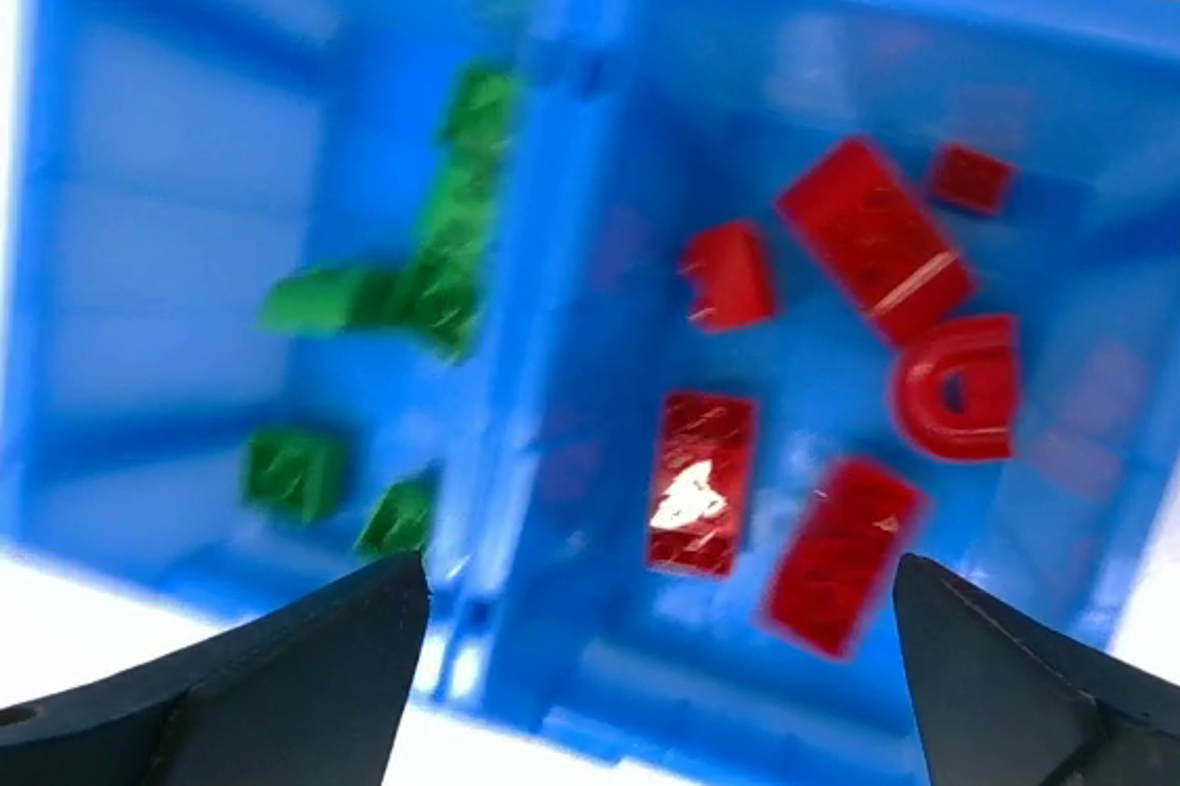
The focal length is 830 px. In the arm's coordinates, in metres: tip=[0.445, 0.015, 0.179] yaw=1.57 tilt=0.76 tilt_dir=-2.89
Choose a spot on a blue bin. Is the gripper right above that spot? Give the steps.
Blue bin: at (231, 124)
Where the gripper would land: (779, 465)
Gap right in the picture ~ -0.176 m
Gap up in the picture ~ 0.116 m
Picture right, in the arm's axes = (cos(yaw), sin(yaw)) = (cos(1.57), sin(1.57)) = (0.001, 1.000)
Picture up, in the arm's axes = (-sin(yaw), cos(yaw)) = (-1.000, 0.001)
Move = gap right * picture right + gap up * picture up = -0.176 * (0.001, 1.000) + 0.116 * (-1.000, 0.001) = (-0.116, -0.176) m
Target = tip + move = (0.445, 0.015) + (-0.116, -0.176) = (0.329, -0.161) m
Length of the move = sqrt((-0.116)**2 + (-0.176)**2) = 0.211 m
Lined up (within 0.02 m)? 0.211 >= 0.02, so no
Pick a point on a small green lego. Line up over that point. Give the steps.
Small green lego: at (296, 464)
Where the gripper would land: (779, 465)
Gap right in the picture ~ -0.183 m
Gap up in the picture ~ -0.002 m
Picture right, in the arm's axes = (cos(yaw), sin(yaw)) = (cos(1.57), sin(1.57)) = (0.001, 1.000)
Picture up, in the arm's axes = (-sin(yaw), cos(yaw)) = (-1.000, 0.001)
Move = gap right * picture right + gap up * picture up = -0.183 * (0.001, 1.000) + (-0.002) * (-1.000, 0.001) = (0.002, -0.183) m
Target = tip + move = (0.445, 0.015) + (0.002, -0.183) = (0.447, -0.168) m
Length of the move = sqrt(0.002**2 + (-0.183)**2) = 0.183 m
Lined up already (within 0.02 m)? 0.183 >= 0.02, so no
